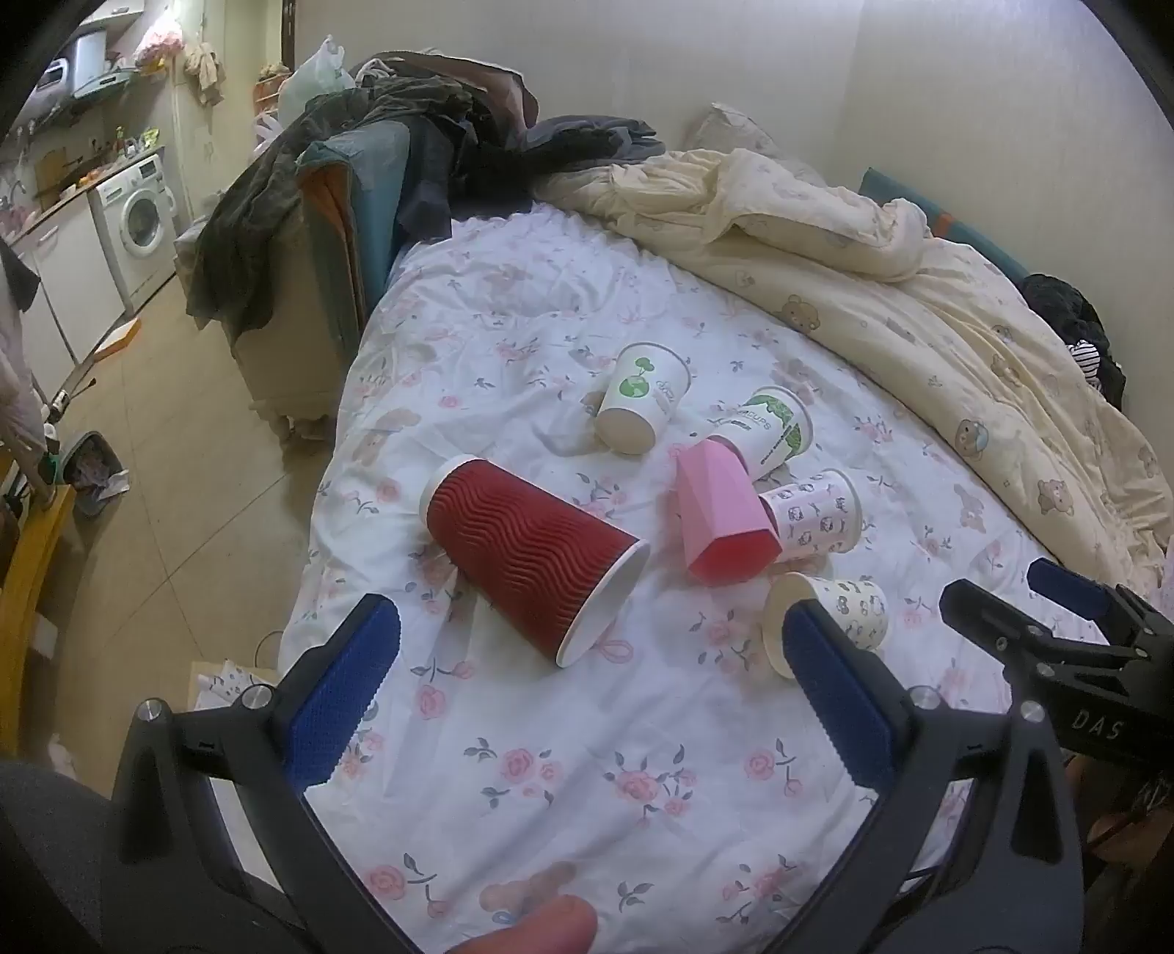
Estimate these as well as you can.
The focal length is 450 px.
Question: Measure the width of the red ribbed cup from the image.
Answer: 0.070 metres.

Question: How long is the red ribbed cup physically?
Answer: 0.141 metres.

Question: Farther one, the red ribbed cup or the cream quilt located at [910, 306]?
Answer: The cream quilt.

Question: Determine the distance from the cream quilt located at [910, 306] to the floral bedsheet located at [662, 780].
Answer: 0.739 metres.

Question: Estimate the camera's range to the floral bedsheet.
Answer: 0.212 metres.

